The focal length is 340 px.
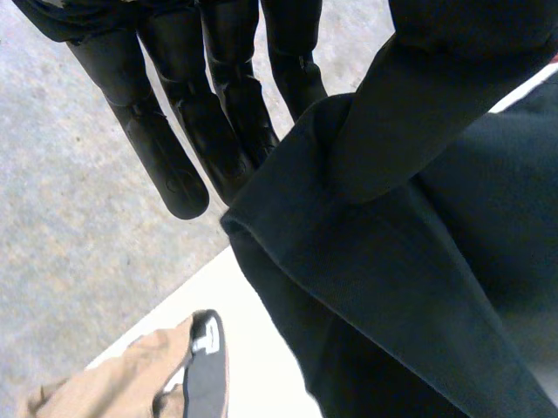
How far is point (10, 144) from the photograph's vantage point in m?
0.531

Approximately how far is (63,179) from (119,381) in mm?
356

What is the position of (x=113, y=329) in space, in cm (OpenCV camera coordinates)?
(-30.3, 21.5, 62.1)

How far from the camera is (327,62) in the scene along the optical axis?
76.3 cm

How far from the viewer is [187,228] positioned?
0.663 meters

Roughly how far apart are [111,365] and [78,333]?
0.254m

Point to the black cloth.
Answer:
(418,288)

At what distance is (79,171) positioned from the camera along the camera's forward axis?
1.888ft

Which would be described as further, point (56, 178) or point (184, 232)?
point (184, 232)

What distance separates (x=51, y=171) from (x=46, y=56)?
18.3cm

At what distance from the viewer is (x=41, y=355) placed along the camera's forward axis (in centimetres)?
57.5

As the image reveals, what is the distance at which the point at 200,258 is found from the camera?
678mm

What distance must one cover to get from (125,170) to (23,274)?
0.770 ft

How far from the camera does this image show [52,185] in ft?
1.839

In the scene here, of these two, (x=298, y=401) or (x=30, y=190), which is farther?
(x=30, y=190)

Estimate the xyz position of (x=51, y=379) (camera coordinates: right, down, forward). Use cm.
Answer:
(-39.4, 28.9, 58.6)

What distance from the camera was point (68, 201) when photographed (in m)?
0.572

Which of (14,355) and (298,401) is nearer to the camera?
(298,401)
